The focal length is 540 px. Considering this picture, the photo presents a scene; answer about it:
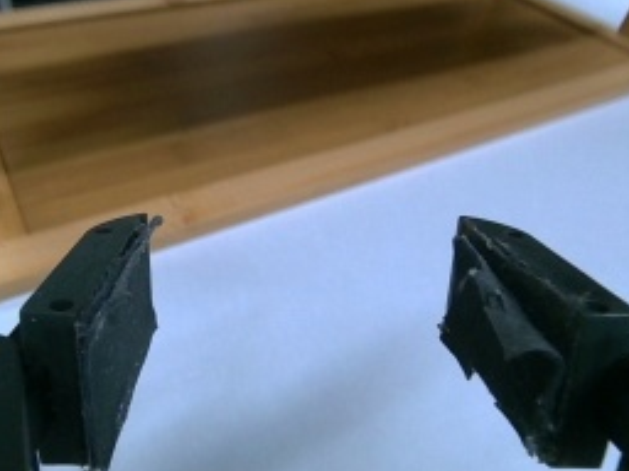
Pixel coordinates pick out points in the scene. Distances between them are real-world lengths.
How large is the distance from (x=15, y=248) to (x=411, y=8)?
34.6 cm

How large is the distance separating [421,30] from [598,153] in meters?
0.151

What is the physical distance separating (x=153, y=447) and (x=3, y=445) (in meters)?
0.116

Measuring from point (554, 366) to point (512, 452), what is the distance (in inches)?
4.60

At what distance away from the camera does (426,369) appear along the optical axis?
0.194m

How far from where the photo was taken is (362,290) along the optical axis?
0.701 feet

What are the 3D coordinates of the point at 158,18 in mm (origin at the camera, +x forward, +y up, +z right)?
(346, 146, -105)

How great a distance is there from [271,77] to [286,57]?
1.07 inches

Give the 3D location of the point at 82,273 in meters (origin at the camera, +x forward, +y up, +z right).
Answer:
(0.077, -0.006, -0.035)

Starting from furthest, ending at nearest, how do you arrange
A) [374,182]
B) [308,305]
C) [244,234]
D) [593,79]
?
1. [593,79]
2. [374,182]
3. [244,234]
4. [308,305]

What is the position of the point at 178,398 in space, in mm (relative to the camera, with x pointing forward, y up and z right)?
(169, -53, -44)

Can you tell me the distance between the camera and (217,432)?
0.163 meters

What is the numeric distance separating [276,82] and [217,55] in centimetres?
4.5

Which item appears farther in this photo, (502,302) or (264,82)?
(264,82)

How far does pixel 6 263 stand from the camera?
7.20 inches

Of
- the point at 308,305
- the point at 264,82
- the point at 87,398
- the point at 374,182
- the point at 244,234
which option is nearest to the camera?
the point at 87,398

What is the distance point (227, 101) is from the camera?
0.940ft

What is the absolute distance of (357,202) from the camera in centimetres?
25.1

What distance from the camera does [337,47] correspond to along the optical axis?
351 millimetres

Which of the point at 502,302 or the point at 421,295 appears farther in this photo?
the point at 421,295

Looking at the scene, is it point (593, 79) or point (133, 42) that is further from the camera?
point (593, 79)

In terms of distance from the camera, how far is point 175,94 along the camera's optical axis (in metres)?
0.284

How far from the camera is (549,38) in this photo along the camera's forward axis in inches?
16.16
